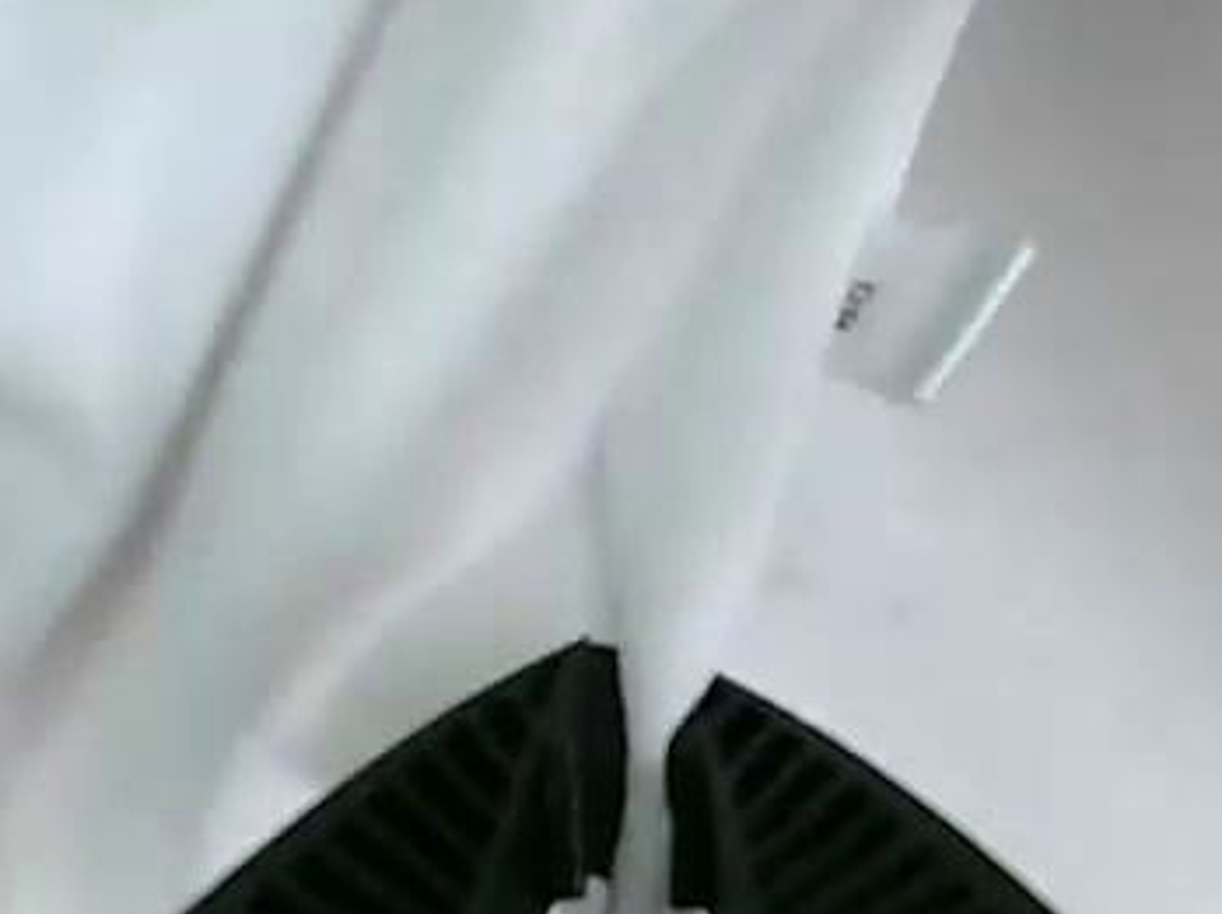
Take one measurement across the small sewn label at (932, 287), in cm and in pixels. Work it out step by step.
True size ≈ 2.2 cm
Edge pixels: (883, 398), (960, 225)
Size in pixels = √((960 - 883)² + (398 - 225)²) = 189 px
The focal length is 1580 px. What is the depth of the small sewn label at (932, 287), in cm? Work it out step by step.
Distance = focal length · true size / size in pixels = 1580 · 2.2 / 189 = 18.4 cm
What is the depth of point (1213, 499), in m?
0.193
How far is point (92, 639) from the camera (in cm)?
17.9
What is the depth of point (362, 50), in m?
0.153
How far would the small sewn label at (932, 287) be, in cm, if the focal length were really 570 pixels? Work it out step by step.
Distance = focal length · true size / size in pixels = 570 · 2.2 / 189 = 6.6 cm
